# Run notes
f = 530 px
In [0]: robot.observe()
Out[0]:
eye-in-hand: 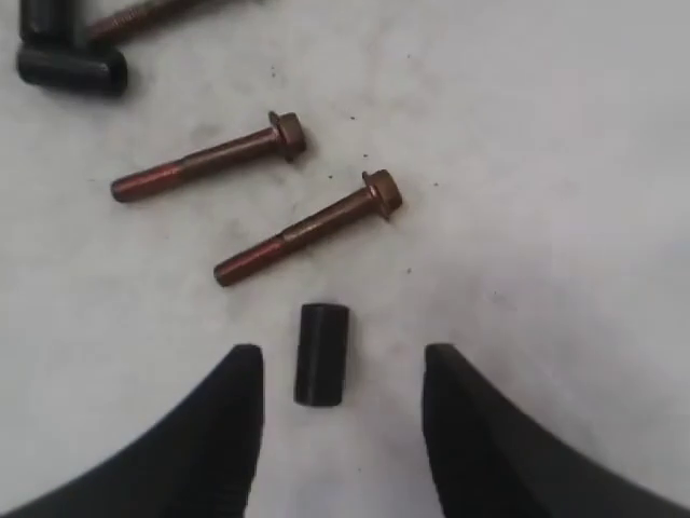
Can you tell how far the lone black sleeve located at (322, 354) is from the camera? I'd estimate 189 millimeters.
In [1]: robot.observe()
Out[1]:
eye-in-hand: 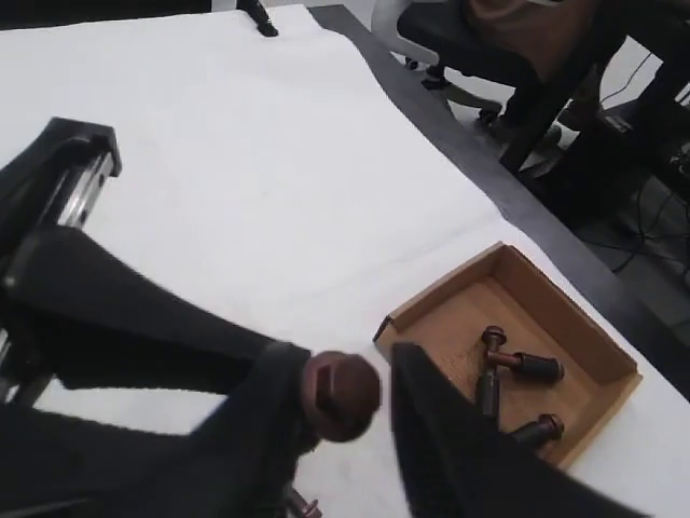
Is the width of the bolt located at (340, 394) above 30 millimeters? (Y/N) N
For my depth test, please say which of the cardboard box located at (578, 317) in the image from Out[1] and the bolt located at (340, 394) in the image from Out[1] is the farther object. The more distant is the cardboard box.
